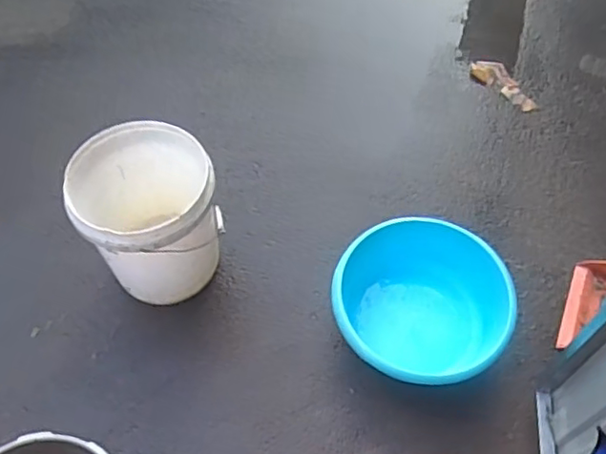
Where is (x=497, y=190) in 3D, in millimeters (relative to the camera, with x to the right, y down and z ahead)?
(549, -104, 1687)

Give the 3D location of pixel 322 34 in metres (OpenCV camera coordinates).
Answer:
(0.064, -0.636, 1.999)

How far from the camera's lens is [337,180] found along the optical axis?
170.0cm

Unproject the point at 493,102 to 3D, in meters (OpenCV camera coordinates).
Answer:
(0.584, -0.381, 1.833)

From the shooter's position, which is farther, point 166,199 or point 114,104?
point 114,104

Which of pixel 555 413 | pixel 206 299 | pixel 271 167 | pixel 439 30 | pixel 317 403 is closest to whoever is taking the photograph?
pixel 555 413

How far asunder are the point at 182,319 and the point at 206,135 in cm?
59.6

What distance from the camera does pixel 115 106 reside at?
1905 millimetres

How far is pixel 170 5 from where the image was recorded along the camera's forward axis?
6.648 ft

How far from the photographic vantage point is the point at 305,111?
1.885 metres

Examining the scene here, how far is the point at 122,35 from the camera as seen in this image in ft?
6.406

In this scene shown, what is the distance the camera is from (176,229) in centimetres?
124.2

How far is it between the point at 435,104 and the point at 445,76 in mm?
118

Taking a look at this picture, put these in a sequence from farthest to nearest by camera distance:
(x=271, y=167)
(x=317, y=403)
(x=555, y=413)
(x=271, y=167) > (x=317, y=403) > (x=555, y=413)

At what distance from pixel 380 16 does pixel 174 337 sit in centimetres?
125.6

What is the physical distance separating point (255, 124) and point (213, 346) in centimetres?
72.5

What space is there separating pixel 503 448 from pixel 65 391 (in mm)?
998

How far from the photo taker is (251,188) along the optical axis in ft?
5.552

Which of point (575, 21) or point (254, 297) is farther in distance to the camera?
point (575, 21)

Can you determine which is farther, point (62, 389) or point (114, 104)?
point (114, 104)

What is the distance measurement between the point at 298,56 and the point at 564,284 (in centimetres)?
108.3

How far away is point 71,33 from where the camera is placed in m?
1.947

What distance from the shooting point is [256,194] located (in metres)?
1.683
